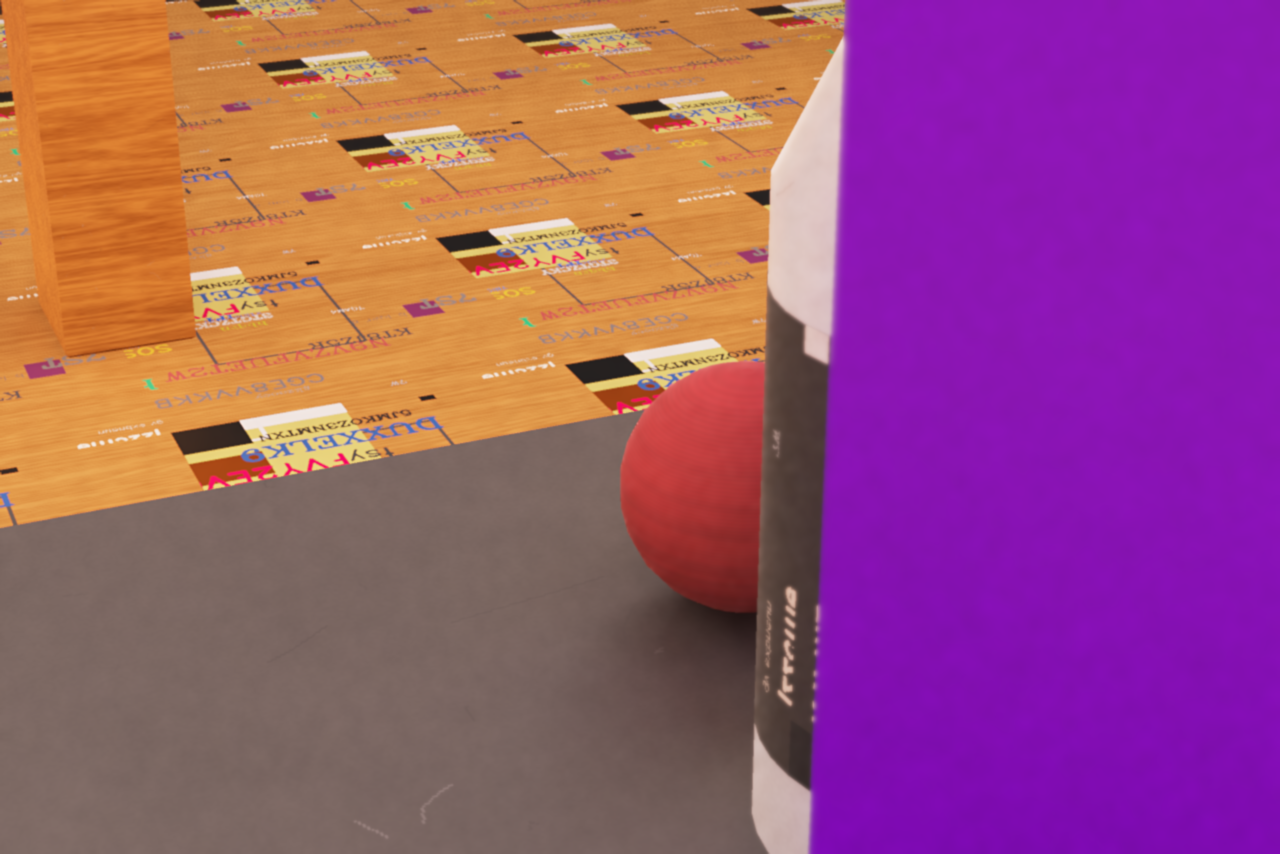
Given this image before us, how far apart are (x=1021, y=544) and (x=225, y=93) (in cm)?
296.9

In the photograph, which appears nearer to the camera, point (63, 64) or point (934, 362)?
point (934, 362)

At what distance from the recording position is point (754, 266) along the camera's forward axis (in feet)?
7.980

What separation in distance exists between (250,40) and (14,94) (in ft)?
3.621

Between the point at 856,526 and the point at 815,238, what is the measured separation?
0.076 meters

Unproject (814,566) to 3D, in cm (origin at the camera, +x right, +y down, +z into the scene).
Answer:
(2.1, 1.7, 26.3)

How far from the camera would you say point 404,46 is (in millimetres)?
3258

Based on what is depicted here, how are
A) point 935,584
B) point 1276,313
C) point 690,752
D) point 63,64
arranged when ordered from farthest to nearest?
point 63,64 > point 690,752 > point 935,584 > point 1276,313

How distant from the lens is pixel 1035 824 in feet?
0.580

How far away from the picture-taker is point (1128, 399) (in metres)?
0.158

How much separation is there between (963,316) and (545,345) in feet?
6.785

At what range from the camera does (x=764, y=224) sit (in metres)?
2.557

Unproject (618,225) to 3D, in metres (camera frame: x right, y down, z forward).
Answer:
(-0.025, -0.238, 2.552)

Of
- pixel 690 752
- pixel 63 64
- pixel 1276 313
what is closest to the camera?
pixel 1276 313

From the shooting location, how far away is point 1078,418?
161mm

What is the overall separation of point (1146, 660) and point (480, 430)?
1.888 m

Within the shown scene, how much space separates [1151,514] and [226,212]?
2.501m

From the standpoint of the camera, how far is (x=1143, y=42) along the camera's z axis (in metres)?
0.147

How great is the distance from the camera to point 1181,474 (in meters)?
0.157

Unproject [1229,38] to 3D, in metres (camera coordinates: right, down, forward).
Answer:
(0.039, -0.026, 0.144)

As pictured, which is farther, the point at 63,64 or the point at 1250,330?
the point at 63,64

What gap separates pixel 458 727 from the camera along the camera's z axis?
1.040ft

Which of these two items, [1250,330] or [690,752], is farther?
[690,752]
